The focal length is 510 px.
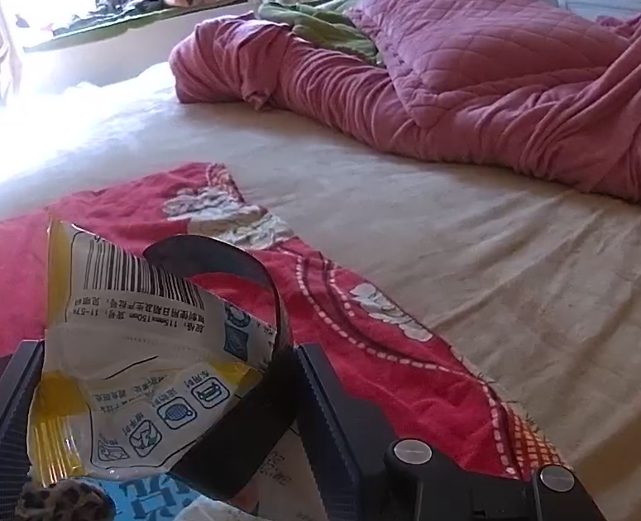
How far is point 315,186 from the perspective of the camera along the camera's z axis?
0.645 m

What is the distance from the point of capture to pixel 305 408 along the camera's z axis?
0.105 m

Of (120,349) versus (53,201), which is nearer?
(120,349)

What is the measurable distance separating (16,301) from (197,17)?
110.41 inches

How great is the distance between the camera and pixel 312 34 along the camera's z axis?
97.9cm

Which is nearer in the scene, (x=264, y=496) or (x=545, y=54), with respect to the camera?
(x=264, y=496)

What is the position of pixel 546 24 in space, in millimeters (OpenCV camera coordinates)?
(374, -342, 680)

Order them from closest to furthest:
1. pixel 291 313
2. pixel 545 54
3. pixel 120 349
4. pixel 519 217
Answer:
pixel 120 349, pixel 291 313, pixel 519 217, pixel 545 54

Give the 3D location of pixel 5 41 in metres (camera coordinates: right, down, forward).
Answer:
(-1.557, -1.129, 2.066)

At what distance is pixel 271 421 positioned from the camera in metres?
0.104

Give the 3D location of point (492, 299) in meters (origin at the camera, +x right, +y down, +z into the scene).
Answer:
(0.139, 0.032, 0.392)

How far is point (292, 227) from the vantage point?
1.798ft

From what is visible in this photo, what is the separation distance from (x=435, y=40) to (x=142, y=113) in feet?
2.408

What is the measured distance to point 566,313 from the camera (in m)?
0.366

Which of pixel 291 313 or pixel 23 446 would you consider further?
pixel 291 313

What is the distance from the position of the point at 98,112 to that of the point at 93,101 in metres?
0.195

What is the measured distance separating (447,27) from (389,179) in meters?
0.335

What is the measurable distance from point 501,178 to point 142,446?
571 millimetres

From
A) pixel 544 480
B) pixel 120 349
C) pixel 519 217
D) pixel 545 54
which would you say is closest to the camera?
pixel 544 480

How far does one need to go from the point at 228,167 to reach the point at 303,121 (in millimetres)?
233

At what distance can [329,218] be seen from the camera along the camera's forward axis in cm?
56.0

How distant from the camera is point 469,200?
54.7 centimetres

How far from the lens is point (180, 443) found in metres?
0.091
